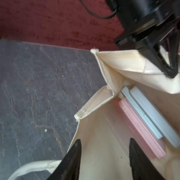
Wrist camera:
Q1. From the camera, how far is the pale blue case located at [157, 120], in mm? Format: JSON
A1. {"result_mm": 276}

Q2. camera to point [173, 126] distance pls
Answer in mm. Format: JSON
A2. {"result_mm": 274}

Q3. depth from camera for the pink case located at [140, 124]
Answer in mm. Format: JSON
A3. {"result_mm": 314}

